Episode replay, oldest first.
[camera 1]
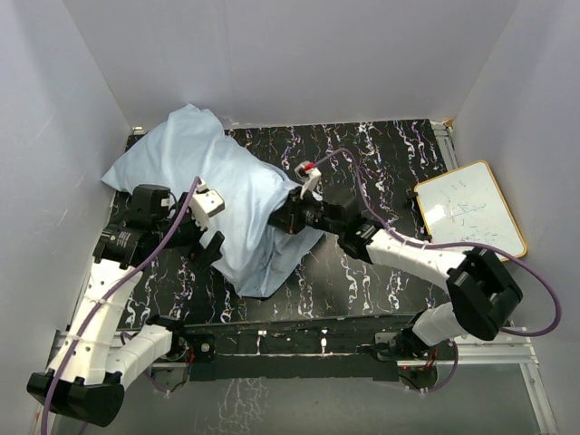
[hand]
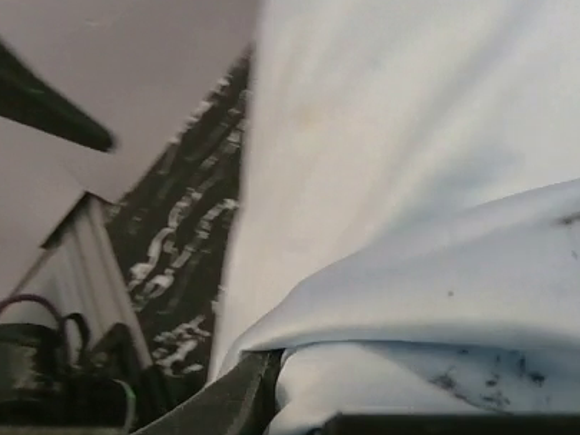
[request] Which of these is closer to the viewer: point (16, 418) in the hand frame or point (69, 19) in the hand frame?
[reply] point (16, 418) in the hand frame
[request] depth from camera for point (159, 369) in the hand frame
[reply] 49.2 centimetres
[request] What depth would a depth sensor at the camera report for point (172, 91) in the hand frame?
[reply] 66.3 centimetres
